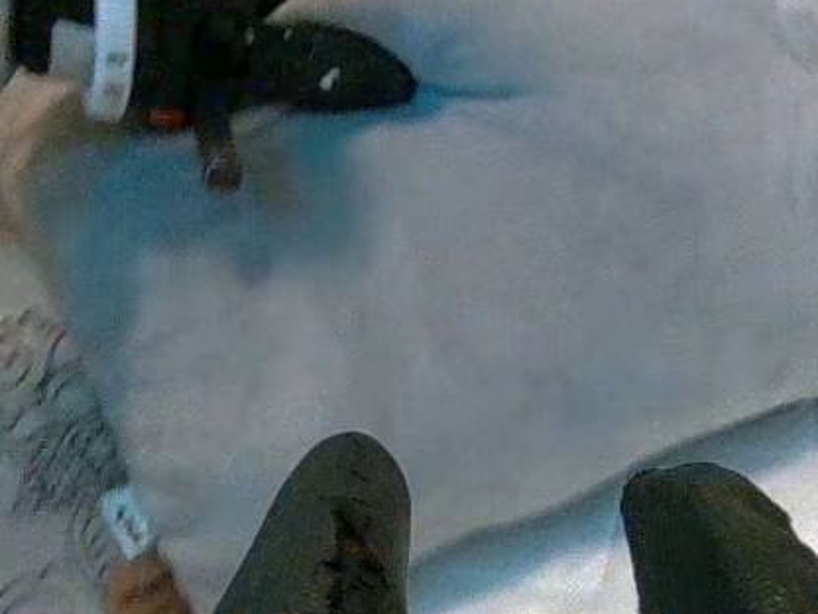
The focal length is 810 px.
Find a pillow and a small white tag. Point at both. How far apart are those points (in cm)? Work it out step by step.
Pillow: pixel (638, 229), depth ~ 32.8 cm
Small white tag: pixel (122, 510), depth ~ 32.4 cm
Difference in the image plane ~ 23.7 cm
Depth difference = 32.8 - 32.4 = 0.4 cm
Total distance = sqrt(difference in the image plane**2 + depth difference**2) = sqrt(23.7**2 + 0.4**2) = 23.7 cm
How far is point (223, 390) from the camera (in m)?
0.32
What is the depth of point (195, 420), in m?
0.33
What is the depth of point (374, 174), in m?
0.31
